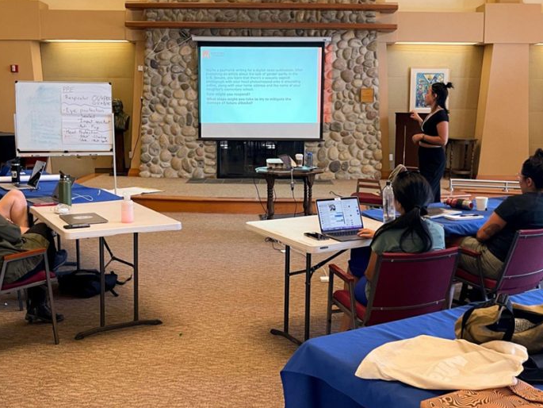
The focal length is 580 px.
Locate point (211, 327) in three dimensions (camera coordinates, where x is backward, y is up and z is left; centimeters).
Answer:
(-374, -78, 38)

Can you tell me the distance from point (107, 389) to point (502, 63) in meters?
8.58

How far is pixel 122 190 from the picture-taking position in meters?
4.76

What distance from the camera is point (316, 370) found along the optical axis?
5.94 ft

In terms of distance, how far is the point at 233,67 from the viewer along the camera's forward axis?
30.3ft

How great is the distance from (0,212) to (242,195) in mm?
4129

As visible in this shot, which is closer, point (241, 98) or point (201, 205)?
point (201, 205)

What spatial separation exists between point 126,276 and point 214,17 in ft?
18.5

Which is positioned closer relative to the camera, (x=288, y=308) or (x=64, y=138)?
(x=288, y=308)

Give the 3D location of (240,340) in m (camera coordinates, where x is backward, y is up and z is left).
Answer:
(-3.54, -0.81, 0.19)

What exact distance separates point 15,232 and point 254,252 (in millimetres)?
2689

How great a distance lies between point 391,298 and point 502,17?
809 centimetres

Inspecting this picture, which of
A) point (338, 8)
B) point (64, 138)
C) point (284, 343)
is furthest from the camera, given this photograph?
point (338, 8)

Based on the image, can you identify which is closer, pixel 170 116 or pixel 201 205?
pixel 201 205

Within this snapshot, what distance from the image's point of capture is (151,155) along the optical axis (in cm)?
952

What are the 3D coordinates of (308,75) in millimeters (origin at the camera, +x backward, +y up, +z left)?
(-9267, 2050, -594)

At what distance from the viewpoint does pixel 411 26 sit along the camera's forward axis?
9385 mm

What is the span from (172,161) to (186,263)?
15.1 ft

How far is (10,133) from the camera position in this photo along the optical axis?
839cm

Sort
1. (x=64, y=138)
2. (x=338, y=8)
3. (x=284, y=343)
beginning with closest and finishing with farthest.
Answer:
(x=284, y=343), (x=64, y=138), (x=338, y=8)

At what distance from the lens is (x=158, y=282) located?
182 inches

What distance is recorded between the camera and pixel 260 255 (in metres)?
5.50

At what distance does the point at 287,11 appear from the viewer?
30.0 ft
